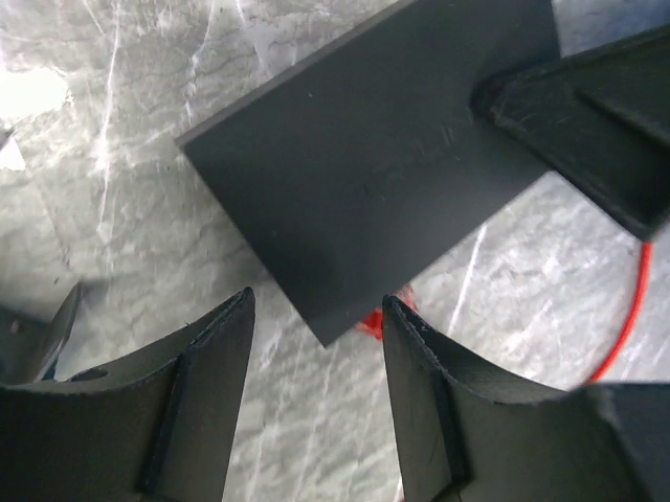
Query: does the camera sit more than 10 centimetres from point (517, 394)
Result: No
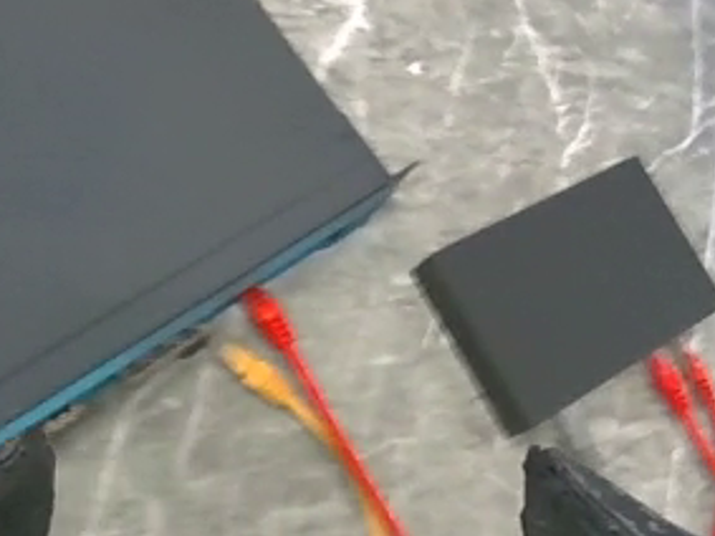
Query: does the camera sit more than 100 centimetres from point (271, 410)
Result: No
